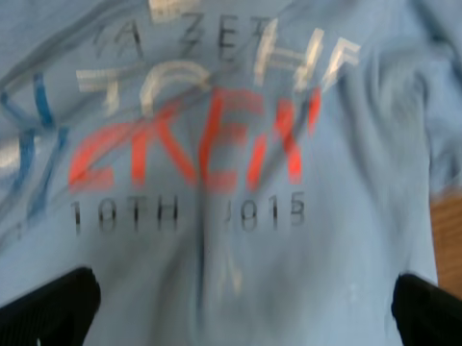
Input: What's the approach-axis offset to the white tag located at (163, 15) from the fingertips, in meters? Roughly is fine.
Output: 0.13 meters
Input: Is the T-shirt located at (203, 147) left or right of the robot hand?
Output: Left
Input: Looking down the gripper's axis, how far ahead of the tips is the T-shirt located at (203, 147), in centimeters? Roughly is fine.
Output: 10 centimeters
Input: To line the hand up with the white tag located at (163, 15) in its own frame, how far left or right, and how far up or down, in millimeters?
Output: 47 millimeters to the left / 75 millimeters up
